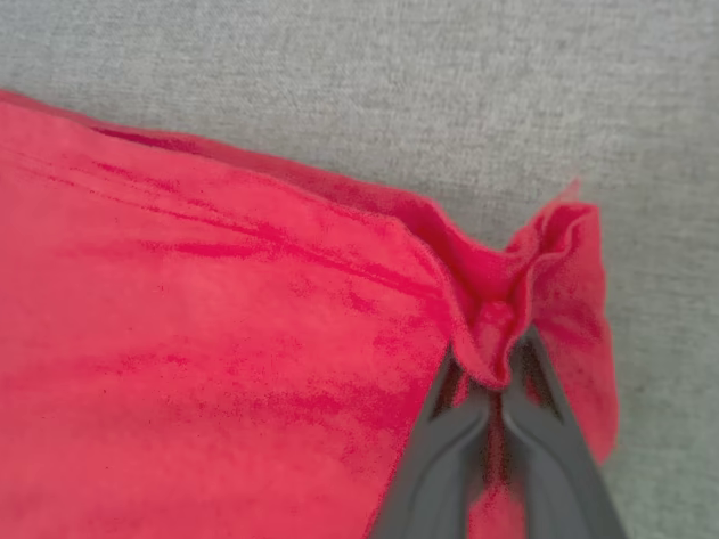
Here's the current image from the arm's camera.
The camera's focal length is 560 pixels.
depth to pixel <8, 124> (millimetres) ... 196
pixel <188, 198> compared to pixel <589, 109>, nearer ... pixel <589, 109>
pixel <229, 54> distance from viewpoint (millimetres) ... 178
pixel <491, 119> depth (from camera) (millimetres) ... 142
